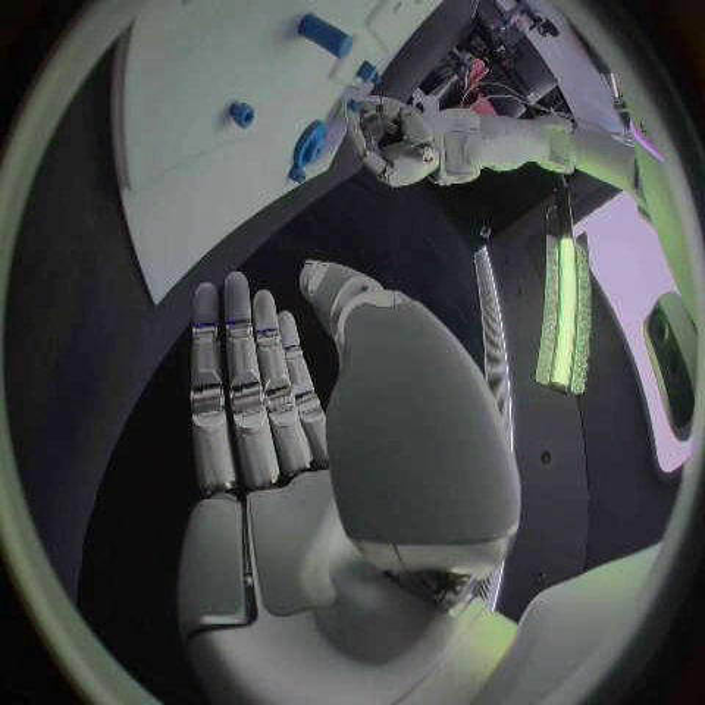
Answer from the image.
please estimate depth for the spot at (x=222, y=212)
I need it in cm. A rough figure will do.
17 cm
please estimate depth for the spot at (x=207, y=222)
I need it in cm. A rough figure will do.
16 cm
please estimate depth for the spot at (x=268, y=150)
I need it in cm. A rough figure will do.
17 cm
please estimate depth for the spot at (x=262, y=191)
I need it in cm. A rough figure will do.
22 cm
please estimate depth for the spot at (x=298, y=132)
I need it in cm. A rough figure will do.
19 cm
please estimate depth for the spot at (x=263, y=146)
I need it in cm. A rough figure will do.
15 cm
